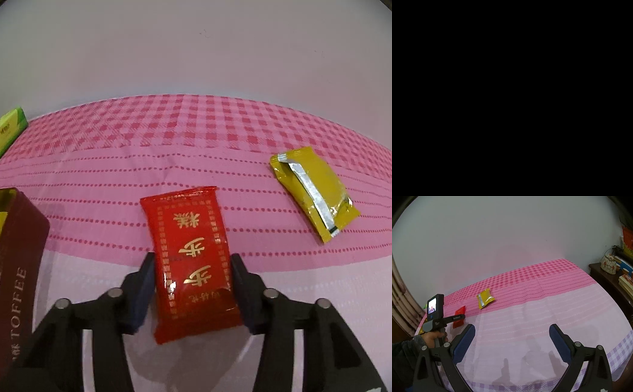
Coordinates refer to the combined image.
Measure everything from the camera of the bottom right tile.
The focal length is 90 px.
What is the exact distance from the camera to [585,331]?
163 mm

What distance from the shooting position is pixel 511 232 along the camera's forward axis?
399 millimetres

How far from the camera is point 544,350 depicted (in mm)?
175

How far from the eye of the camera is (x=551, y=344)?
0.586 feet

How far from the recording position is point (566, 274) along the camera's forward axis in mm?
354

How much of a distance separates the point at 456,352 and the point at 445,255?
625 millimetres

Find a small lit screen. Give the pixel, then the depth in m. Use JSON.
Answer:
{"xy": [432, 307], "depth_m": 0.209}

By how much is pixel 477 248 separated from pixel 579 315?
553 millimetres

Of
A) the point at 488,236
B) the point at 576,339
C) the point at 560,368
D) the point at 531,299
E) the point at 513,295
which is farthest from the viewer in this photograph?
the point at 488,236

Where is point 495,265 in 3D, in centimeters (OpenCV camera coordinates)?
(-9.5, -19.4, 51.4)

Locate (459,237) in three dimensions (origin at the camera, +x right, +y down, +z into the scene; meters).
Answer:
(-0.301, -0.346, 0.384)

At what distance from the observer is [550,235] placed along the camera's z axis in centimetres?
40.1

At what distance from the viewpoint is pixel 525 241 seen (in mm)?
431

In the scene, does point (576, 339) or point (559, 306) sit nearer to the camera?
point (576, 339)

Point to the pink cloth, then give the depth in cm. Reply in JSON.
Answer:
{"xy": [542, 316], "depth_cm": 24.5}

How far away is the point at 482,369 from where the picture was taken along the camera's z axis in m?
0.17

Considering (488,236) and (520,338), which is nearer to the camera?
(520,338)

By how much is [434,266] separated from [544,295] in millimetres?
721

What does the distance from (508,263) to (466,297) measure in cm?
30.5
